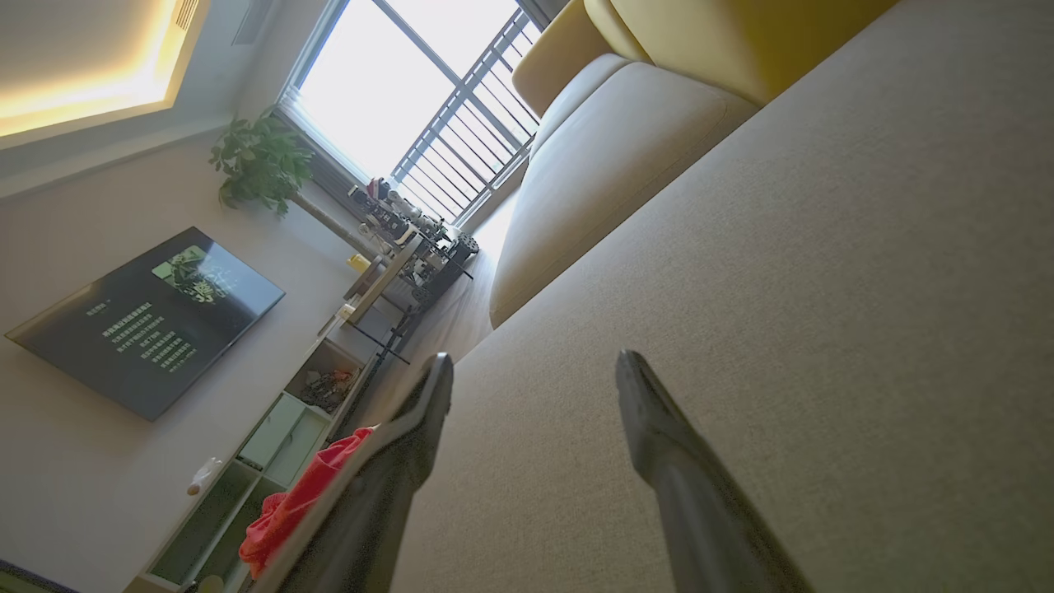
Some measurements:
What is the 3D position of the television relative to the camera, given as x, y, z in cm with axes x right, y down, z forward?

(-215.7, -1.0, 222.0)

